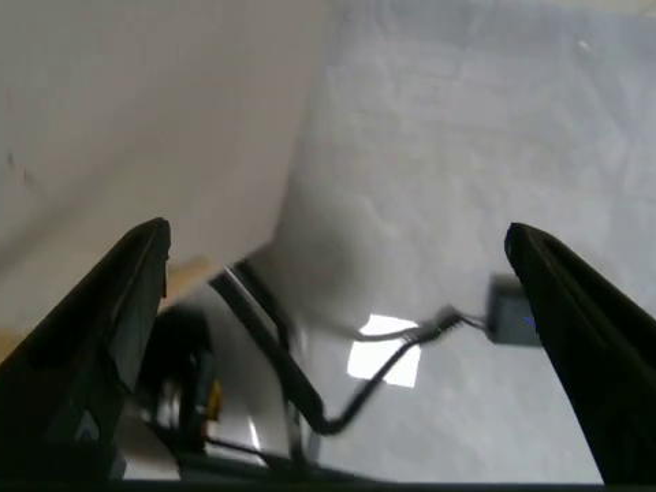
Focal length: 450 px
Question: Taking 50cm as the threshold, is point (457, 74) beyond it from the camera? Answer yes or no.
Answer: Yes

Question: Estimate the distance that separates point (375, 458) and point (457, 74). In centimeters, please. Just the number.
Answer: 70.2

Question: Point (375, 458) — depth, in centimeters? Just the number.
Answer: 84.0

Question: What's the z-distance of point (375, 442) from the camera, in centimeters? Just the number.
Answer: 83.6

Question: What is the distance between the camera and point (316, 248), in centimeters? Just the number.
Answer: 78.9

